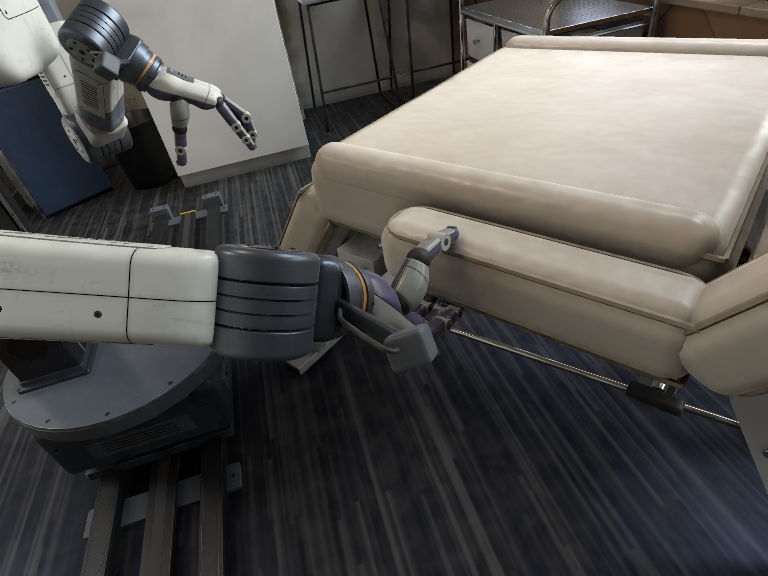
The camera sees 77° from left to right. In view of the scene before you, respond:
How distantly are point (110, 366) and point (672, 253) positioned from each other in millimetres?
949

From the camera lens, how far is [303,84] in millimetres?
2754

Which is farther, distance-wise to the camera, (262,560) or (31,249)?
(262,560)

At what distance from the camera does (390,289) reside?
39.5 centimetres

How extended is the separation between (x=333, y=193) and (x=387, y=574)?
63.9cm

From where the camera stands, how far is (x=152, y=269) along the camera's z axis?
278 mm

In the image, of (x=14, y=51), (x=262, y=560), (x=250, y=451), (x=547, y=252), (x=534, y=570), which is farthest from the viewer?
(x=250, y=451)

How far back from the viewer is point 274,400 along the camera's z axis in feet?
3.741

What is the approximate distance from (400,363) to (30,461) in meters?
1.210

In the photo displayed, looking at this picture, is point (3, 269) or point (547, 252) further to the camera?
point (547, 252)

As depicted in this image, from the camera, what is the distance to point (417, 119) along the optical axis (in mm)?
708

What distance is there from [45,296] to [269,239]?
1.484m

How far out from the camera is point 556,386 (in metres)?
1.060

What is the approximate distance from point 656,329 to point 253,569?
0.802 meters

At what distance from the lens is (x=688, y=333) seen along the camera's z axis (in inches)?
13.88

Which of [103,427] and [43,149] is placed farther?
[43,149]

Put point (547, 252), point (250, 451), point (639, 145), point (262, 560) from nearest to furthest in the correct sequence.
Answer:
point (547, 252), point (639, 145), point (262, 560), point (250, 451)

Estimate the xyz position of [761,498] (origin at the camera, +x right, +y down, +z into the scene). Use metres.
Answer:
(0.649, 0.362, 0.823)

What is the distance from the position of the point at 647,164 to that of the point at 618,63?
0.369 metres

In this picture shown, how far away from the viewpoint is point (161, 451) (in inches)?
39.65

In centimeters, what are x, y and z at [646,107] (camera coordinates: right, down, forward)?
(34.4, -23.7, 62.8)

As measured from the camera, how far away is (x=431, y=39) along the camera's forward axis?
2.805 meters

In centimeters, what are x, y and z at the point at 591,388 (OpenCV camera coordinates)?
(45.2, 21.9, 104.4)
